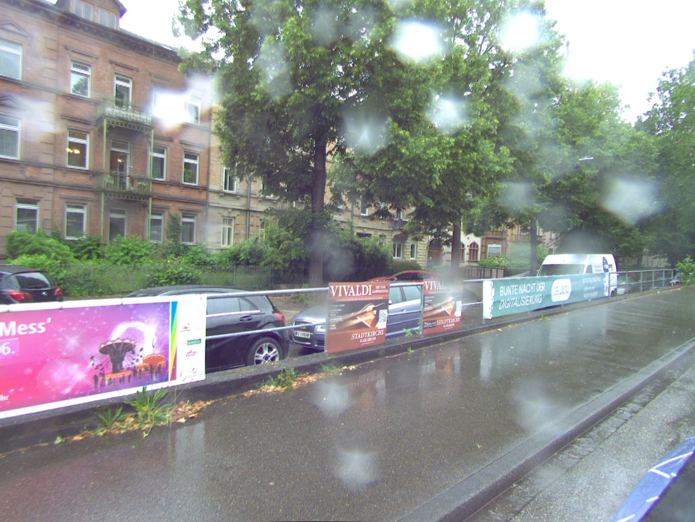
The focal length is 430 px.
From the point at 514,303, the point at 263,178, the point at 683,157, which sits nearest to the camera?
the point at 514,303

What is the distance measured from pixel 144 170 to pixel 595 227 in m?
33.8

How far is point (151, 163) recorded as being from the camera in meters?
23.0

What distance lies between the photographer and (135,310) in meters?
3.63

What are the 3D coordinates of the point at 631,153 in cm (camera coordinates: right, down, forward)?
(1901, -695, 3034)

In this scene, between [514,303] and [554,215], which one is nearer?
[514,303]

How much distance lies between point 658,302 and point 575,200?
17.2 m

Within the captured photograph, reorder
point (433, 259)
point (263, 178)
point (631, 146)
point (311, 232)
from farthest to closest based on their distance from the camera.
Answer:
1. point (433, 259)
2. point (631, 146)
3. point (263, 178)
4. point (311, 232)

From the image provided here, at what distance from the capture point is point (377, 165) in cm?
1222

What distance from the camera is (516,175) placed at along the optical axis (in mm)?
21572

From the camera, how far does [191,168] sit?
26822mm

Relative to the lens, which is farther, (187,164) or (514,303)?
(187,164)

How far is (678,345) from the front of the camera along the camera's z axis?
7.31 metres

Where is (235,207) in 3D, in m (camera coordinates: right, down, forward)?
(-7.49, -3.42, 28.30)

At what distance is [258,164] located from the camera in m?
16.4

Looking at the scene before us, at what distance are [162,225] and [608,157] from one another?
1092 inches

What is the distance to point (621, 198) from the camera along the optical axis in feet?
116

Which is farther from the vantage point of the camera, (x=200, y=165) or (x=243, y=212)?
(x=243, y=212)

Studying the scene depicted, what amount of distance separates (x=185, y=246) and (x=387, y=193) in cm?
1642

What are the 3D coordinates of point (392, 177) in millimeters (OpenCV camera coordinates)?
(1281, -2322, 12634)

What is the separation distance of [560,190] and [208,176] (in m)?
22.6

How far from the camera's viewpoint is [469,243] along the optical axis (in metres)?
50.5

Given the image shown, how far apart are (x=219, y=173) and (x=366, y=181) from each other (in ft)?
31.7
